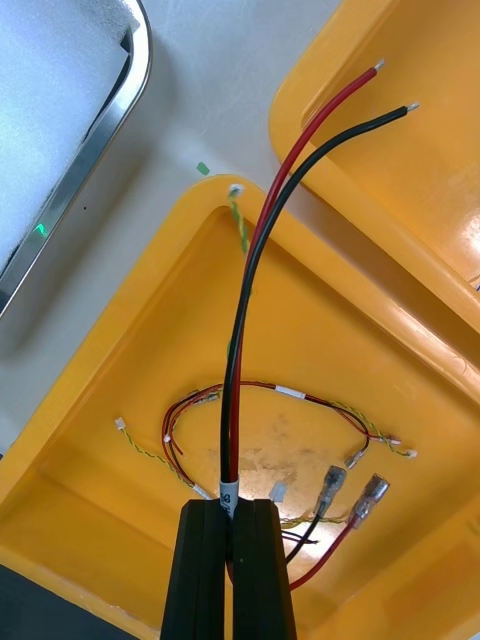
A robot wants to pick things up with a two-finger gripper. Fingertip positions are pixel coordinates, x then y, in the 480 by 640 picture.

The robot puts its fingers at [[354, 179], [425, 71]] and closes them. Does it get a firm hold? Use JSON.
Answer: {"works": false, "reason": "slips"}

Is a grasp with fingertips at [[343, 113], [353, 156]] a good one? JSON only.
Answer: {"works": true}

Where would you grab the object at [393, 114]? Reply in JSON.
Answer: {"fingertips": [[298, 157], [445, 86]]}

